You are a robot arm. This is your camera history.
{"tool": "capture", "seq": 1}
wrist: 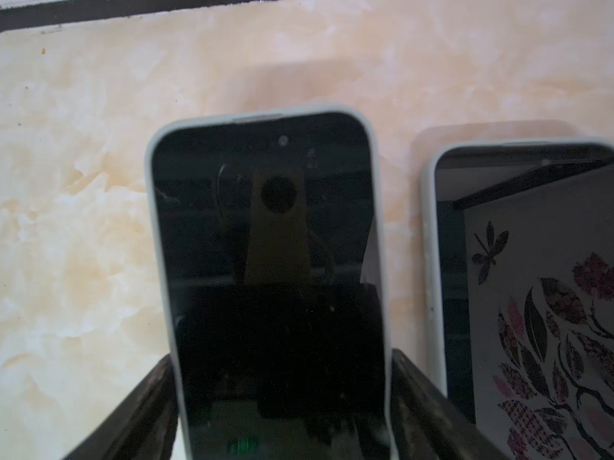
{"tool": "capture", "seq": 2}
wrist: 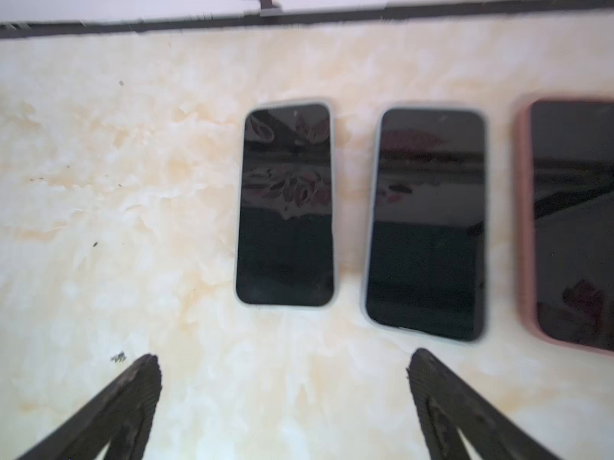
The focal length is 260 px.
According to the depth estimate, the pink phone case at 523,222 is 178mm from the camera.
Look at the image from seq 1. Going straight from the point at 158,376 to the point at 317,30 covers 158mm.
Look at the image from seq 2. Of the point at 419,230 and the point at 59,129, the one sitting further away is the point at 59,129.
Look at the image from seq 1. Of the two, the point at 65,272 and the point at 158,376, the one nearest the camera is the point at 158,376.
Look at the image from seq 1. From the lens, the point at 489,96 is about 125mm away.
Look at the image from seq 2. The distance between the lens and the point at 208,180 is 212mm.
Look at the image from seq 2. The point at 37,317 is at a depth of 198mm.
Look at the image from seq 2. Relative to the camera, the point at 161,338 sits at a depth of 188mm.
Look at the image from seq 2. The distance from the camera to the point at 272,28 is 239mm.
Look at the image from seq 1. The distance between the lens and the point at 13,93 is 132mm.
